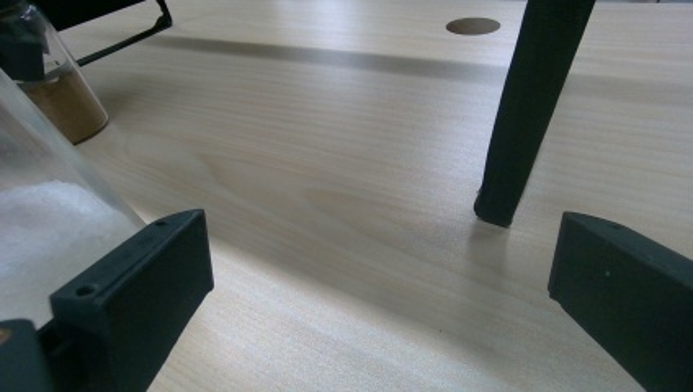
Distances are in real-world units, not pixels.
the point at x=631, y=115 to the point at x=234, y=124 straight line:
8.3 inches
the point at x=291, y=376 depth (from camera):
4.0 inches
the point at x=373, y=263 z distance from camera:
5.0 inches
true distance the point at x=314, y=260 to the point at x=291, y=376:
1.6 inches
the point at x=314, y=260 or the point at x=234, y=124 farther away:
the point at x=234, y=124
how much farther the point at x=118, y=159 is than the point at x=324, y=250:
2.6 inches
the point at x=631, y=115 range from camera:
6.8 inches
